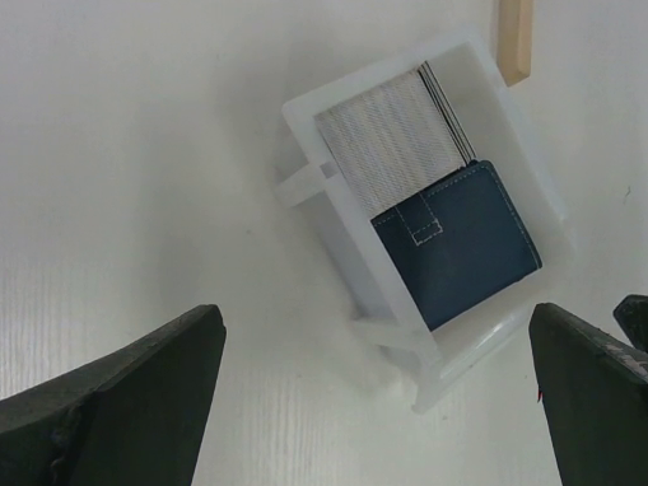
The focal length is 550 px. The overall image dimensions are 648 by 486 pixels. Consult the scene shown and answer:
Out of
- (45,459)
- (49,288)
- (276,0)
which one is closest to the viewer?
(45,459)

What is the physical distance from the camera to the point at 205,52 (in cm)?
31.5

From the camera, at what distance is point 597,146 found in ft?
1.341

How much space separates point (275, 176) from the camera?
0.322 meters

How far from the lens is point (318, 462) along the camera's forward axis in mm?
317

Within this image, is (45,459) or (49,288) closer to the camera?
(45,459)

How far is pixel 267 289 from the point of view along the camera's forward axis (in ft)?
1.035

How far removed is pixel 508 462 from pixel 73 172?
318 millimetres

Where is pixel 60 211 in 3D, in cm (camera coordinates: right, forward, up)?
(-12.9, 28.5, 1.5)

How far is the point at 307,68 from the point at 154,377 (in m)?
0.262

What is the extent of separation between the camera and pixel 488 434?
1.166ft

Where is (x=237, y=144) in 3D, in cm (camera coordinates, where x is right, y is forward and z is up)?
(-4.8, 31.7, 5.5)

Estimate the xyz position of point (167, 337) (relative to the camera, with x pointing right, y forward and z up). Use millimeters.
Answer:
(-32, 118, -20)

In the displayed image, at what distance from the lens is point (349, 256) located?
33.2 centimetres

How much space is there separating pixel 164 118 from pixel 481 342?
0.216m

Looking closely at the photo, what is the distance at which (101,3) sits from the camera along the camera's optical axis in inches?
11.78

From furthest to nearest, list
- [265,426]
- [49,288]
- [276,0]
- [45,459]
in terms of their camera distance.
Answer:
1. [276,0]
2. [265,426]
3. [49,288]
4. [45,459]

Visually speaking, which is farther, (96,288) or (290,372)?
(290,372)

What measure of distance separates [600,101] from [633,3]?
0.329ft

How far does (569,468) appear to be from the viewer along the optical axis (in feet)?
0.368

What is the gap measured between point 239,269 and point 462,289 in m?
0.127

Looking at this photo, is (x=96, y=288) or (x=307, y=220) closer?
(x=96, y=288)

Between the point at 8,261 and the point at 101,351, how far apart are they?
0.060 metres
